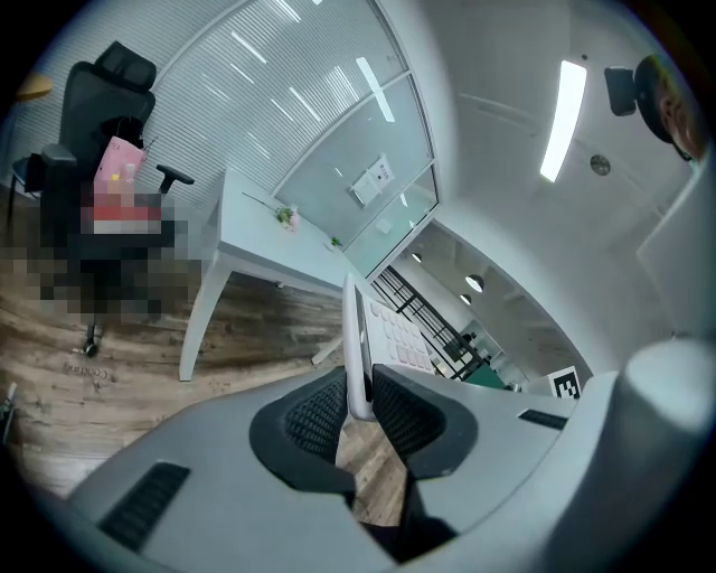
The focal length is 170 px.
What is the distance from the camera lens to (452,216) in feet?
8.865

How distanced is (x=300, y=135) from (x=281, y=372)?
1682 mm

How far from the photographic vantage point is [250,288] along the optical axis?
1.391 metres

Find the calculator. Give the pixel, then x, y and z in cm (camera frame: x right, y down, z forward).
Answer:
(358, 348), at (0.0, 4.3, 11.1)

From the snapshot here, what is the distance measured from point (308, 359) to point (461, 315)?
504.0cm

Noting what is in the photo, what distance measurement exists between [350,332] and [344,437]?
1273 mm

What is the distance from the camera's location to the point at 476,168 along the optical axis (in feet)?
7.195

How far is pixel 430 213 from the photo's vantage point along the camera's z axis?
8.909 ft

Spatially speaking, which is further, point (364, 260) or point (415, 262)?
point (415, 262)

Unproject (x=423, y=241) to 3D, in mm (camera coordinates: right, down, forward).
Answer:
(2101, -1454, 5194)

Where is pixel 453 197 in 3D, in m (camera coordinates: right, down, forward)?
(1.772, -1.653, 2.708)

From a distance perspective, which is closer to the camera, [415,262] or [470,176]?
[470,176]

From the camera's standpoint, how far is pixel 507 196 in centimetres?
208.0

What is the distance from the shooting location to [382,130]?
1240mm

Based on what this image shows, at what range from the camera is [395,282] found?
4.582 meters

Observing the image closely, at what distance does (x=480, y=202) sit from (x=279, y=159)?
329.0cm

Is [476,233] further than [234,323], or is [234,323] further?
[476,233]

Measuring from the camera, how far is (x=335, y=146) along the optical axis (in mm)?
1159
